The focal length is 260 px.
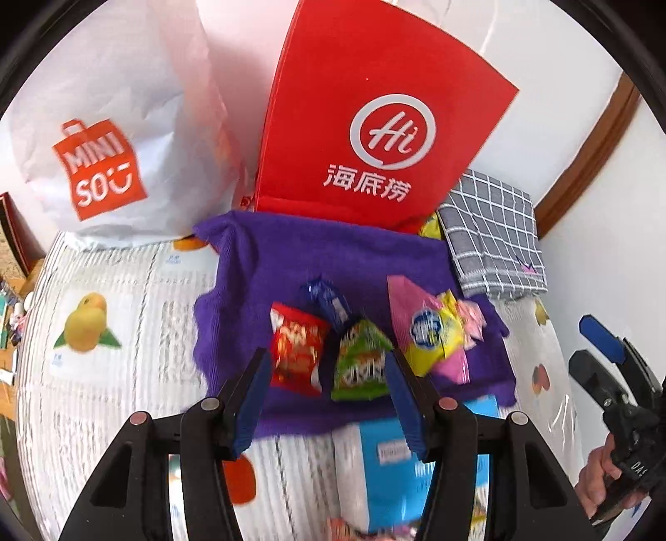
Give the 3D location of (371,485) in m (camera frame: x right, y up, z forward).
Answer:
(0.029, -0.130, 0.132)

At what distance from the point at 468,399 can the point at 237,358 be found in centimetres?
21.4

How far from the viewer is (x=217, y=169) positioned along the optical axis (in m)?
0.209

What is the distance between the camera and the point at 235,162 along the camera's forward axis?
9.33 inches

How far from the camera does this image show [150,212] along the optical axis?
185 millimetres

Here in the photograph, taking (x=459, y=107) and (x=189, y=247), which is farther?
(x=189, y=247)

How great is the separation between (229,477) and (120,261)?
24.2 cm

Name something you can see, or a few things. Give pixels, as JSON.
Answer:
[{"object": "white bag", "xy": [125, 125]}]

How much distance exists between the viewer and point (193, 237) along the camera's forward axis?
0.257m

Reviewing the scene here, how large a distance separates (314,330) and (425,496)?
16.8 cm

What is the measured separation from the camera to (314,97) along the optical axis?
163mm

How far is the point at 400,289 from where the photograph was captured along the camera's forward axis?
24.0 cm

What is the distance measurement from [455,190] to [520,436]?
15.76 inches

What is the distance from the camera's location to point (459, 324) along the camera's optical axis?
21.9 cm

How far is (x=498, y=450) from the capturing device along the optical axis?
5.4 cm

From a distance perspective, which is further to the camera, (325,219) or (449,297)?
(325,219)

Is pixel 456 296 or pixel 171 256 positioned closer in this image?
pixel 171 256

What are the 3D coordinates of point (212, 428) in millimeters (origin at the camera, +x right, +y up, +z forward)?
(-34, -41, 62)
